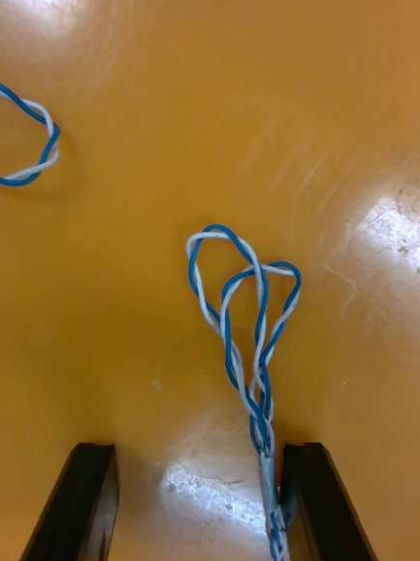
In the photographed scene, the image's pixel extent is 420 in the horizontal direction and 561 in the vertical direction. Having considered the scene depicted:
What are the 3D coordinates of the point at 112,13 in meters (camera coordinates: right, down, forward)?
(-0.019, -0.051, 0.071)

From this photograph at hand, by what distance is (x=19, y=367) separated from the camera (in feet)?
0.307

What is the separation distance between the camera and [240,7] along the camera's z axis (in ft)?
0.235

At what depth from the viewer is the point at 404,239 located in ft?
0.286

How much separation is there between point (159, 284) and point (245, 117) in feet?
0.132

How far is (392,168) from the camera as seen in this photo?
8.2 centimetres

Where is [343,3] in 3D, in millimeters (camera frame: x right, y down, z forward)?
(26, -53, 72)

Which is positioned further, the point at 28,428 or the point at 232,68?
the point at 28,428

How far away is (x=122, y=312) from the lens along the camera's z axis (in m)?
0.090

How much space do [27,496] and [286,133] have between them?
0.380 ft

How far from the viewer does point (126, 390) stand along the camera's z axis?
0.317 ft

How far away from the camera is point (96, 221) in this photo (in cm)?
8.3

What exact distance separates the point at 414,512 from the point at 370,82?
0.380 feet

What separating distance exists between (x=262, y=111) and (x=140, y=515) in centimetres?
11.1

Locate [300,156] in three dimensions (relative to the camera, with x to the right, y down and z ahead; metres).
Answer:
(0.019, -0.026, 0.081)

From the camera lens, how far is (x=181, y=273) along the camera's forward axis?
87 millimetres

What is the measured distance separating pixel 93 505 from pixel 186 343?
3.9 centimetres

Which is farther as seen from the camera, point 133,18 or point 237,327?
point 237,327

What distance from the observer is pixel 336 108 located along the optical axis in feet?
0.256

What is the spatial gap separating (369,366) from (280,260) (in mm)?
37

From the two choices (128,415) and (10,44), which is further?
(128,415)
